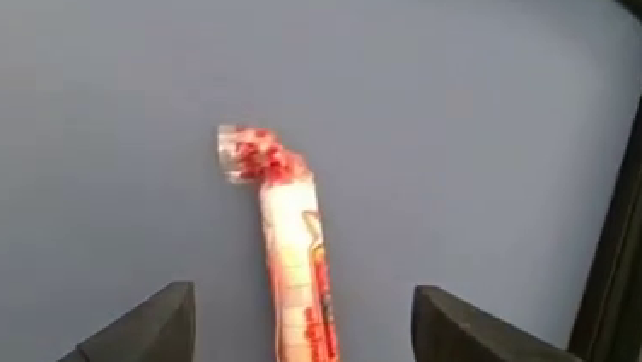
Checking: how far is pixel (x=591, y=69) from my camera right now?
16.9 centimetres
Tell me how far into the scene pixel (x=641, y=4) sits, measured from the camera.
17.1 centimetres
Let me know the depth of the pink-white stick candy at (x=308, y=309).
11.4 centimetres
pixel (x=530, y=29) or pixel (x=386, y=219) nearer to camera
pixel (x=386, y=219)
